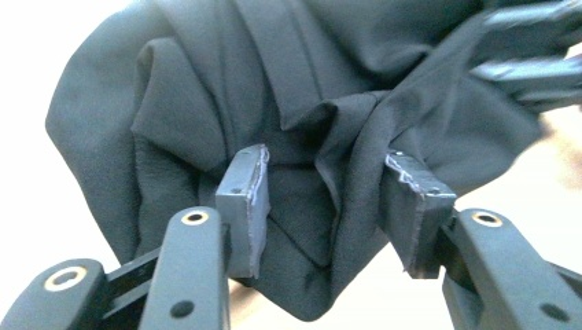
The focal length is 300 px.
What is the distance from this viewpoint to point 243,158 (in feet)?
0.321

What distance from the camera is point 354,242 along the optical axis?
99 mm

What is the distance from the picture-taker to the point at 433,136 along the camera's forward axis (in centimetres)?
13.6

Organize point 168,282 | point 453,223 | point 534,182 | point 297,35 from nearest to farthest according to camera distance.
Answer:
point 168,282 < point 453,223 < point 297,35 < point 534,182

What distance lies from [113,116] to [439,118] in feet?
0.439

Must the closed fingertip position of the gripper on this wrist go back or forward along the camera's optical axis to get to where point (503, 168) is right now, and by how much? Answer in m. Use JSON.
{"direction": "forward", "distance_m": 0.033}

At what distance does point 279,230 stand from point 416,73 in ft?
0.260

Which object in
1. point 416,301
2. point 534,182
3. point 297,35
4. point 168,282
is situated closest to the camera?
point 168,282

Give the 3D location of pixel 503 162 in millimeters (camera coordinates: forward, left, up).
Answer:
(144, -103, 1)

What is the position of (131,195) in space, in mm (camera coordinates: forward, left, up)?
(110, 60, -11)

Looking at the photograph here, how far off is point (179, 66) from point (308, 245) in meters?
0.078

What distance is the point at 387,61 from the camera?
11.9 centimetres

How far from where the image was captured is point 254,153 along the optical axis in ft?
0.339

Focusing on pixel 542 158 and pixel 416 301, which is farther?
pixel 542 158

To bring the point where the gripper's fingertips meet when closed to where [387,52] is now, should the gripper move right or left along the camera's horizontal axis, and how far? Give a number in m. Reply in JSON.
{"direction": "right", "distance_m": 0.029}

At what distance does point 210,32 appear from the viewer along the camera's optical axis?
10.1 centimetres

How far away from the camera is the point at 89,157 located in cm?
10.0

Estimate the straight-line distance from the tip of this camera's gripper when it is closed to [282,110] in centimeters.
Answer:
2.6

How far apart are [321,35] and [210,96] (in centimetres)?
4.8

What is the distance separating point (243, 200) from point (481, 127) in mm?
125

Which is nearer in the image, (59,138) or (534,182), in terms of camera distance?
(59,138)

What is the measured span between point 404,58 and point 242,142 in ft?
0.236

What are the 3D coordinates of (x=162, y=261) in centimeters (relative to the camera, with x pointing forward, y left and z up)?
(6.0, 2.6, -2.0)

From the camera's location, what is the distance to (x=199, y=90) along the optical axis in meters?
0.101

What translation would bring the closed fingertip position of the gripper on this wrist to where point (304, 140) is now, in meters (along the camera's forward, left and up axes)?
(0.009, 0.005, 0.012)

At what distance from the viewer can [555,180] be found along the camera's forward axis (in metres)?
0.207
